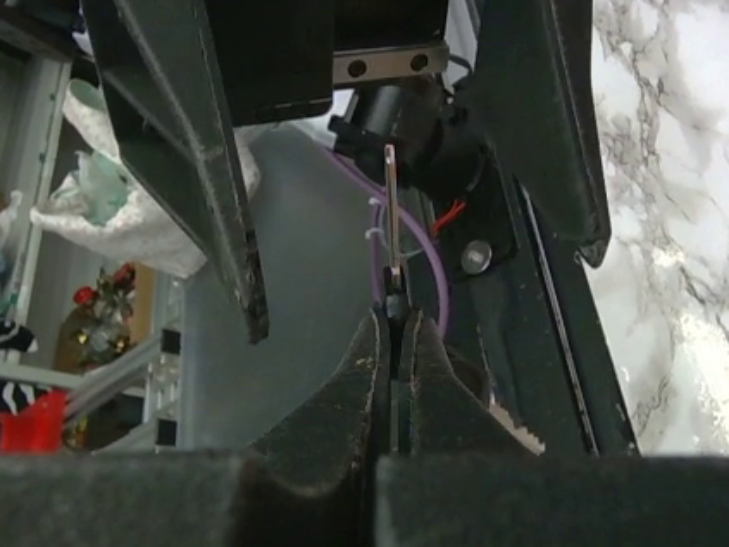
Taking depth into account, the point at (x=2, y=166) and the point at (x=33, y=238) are 55 centimetres apart.
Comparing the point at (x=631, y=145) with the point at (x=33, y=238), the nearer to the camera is the point at (x=631, y=145).
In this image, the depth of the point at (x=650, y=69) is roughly 49 centimetres.
